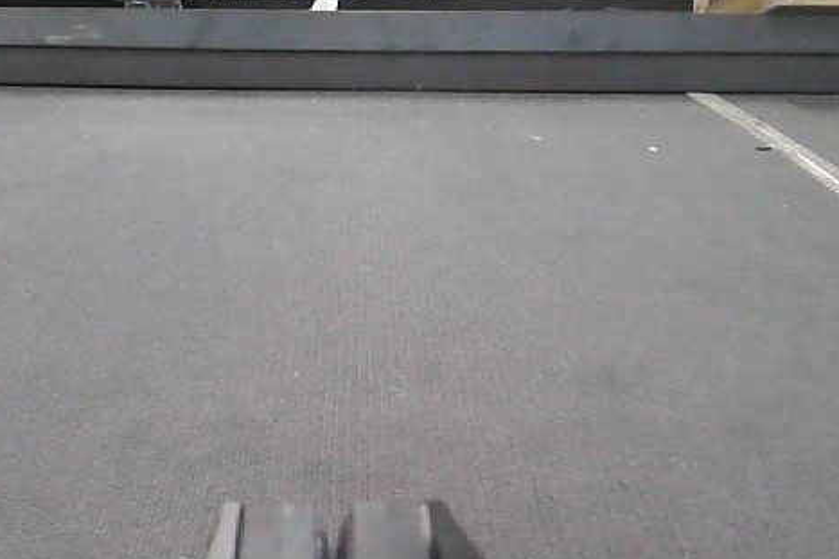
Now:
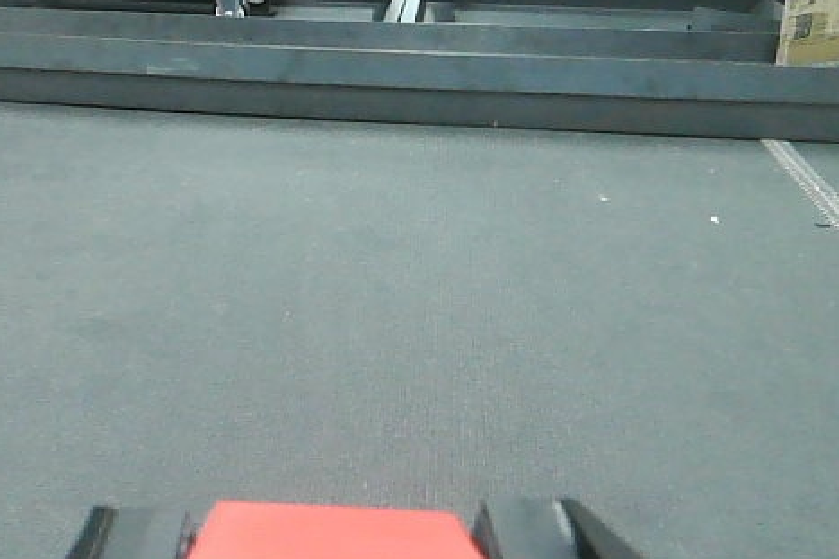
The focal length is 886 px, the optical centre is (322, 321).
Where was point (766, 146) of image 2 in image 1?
[693, 97]
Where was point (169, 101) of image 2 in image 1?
[72, 75]
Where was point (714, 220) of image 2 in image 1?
[652, 149]
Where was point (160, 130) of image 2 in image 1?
[62, 100]
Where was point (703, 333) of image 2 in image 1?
[658, 233]
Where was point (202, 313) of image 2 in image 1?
[104, 238]
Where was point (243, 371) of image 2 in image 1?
[151, 284]
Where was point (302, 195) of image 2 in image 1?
[218, 144]
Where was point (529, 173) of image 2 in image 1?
[457, 122]
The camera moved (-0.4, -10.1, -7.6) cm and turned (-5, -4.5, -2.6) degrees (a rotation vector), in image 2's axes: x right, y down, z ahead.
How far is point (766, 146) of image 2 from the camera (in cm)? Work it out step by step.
In image 1: (693, 97)
Lens distortion: small
With the camera's turn undone = (693, 97) rotated by (5, 4.5, 2.6) degrees = (801, 22)
Parallax in y = 22 − 146 = -124 px
Pixels from centre = 22 − 321 = -299 px
Depth = (focal length × move down − pixels from centre × move ahead) ÷ parallax = (886 × (-10.1) − (-299) × (-7.6)) ÷ (-124) = (-8948.6 − 2272.4) ÷ (-124) = -11221 ÷ (-124) = 90.5 cm
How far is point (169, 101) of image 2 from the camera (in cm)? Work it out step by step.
In image 1: (72, 75)
Lens distortion: small
With the camera's turn undone = (72, 75) rotated by (5, 4.5, 2.6) degrees = (153, -15)
Parallax in y = -15 − 101 = -116 px
Pixels from centre = -15 − 321 = -336 px
Depth = (focal length × move down − pixels from centre × move ahead) ÷ parallax = (886 × (-10.1) − (-336) × (-7.6)) ÷ (-116) = (-8948.6 − 2553.6) ÷ (-116) = -11502.2 ÷ (-116) = 99.2 cm
